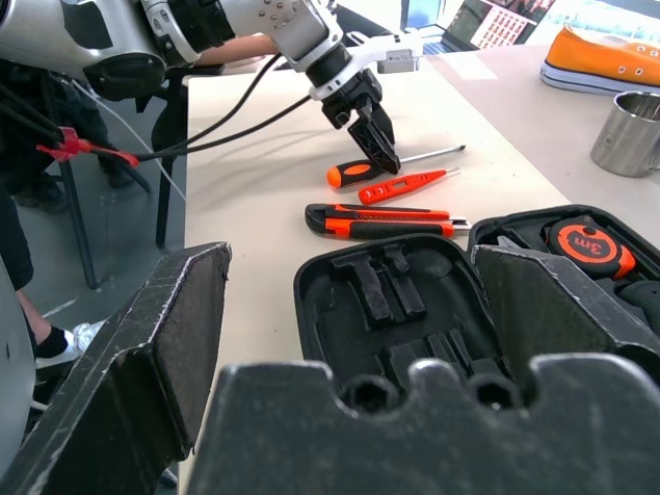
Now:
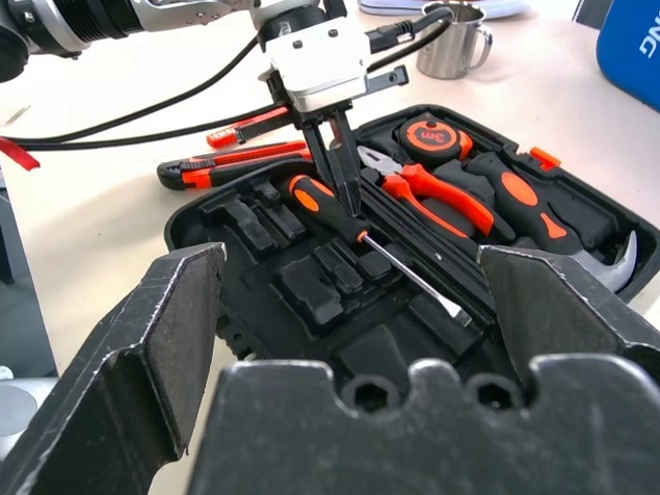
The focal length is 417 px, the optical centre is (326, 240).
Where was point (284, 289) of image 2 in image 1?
[387, 366]
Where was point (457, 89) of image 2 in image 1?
[635, 190]
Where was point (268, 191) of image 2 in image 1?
[398, 261]
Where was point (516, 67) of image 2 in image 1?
out of view
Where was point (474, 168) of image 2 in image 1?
[630, 295]
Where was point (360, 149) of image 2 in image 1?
[501, 239]
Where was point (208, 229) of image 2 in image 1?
[333, 281]
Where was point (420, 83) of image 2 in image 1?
[589, 175]
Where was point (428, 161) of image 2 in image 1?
hidden
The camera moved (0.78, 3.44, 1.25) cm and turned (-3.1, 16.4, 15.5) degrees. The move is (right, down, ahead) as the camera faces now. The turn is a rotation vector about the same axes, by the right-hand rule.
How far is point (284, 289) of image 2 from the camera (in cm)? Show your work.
Same point in image 1: (387, 366)
Lens distortion: small
Corrected for the turn = (387, 366) rotated by (3.1, -16.4, -15.5) degrees = (296, 336)
Parallax in y = 336 − 289 = 47 px
Pixels from centre = 336 − 240 = 96 px
Depth = (focal length × move down − pixels from centre × move ahead) ÷ parallax = (417 × 3.44 − 96 × 1.25) ÷ 47 = (1434.48 − 120) ÷ 47 = 1314.48 ÷ 47 = 28.0 cm
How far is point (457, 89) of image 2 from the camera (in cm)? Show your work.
Same point in image 1: (635, 190)
Lens distortion: small
Corrected for the turn = (635, 190) rotated by (3.1, -16.4, -15.5) degrees = (459, 120)
Parallax in y = 120 − 89 = 31 px
Pixels from centre = 120 − 240 = -120 px
Depth = (focal length × move down − pixels from centre × move ahead) ÷ parallax = (417 × 3.44 − (-120) × 1.25) ÷ 31 = (1434.48 − (-150)) ÷ 31 = 1584.48 ÷ 31 = 51.1 cm
